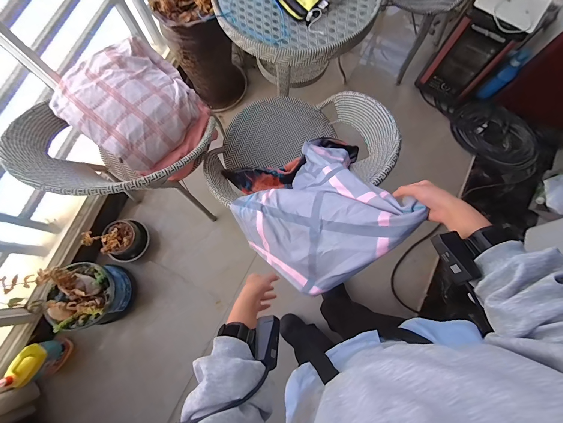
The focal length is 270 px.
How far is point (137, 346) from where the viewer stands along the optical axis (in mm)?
1340

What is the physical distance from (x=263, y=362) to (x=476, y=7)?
1410 mm

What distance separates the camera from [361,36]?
889mm

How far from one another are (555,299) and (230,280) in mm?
1138

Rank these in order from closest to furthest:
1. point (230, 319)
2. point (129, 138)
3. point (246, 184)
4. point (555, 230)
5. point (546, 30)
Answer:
1. point (230, 319)
2. point (129, 138)
3. point (246, 184)
4. point (555, 230)
5. point (546, 30)

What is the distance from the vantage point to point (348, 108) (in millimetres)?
904

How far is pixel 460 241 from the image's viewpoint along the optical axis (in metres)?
0.374

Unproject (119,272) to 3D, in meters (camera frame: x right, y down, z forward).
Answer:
(-0.688, 0.260, 1.154)

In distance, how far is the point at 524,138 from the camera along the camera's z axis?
1.319 meters

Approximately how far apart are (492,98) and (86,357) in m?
2.326

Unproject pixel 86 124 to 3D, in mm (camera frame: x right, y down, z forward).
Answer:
(-564, -252, 782)

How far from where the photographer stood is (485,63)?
1.177 metres

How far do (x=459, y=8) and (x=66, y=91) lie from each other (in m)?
1.906

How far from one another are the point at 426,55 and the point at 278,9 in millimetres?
920

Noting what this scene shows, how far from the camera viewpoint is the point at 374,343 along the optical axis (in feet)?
1.561

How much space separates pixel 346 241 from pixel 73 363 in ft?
4.727

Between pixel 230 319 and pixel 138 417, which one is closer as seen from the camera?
pixel 230 319

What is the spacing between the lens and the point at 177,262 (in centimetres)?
125.1

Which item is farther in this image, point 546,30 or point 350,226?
point 546,30

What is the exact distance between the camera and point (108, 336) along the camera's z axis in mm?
1367

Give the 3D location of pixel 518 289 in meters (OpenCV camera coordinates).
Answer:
(0.273, 0.090, 0.311)

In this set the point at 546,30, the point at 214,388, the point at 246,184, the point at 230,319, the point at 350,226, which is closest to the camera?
the point at 214,388
